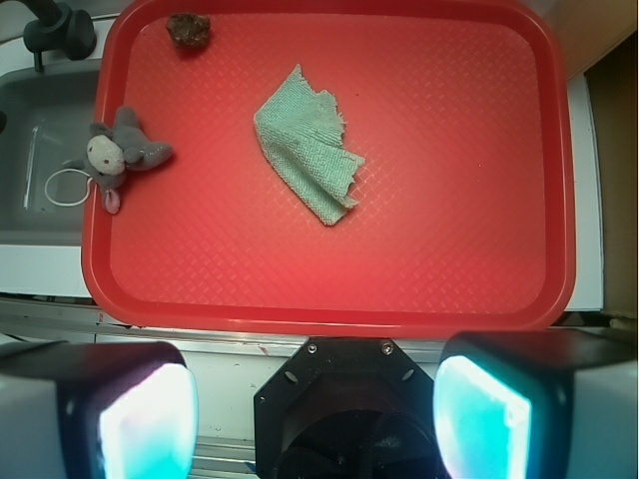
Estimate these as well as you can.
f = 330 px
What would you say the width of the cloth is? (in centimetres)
6.9 cm

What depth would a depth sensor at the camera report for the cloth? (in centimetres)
25.0 cm

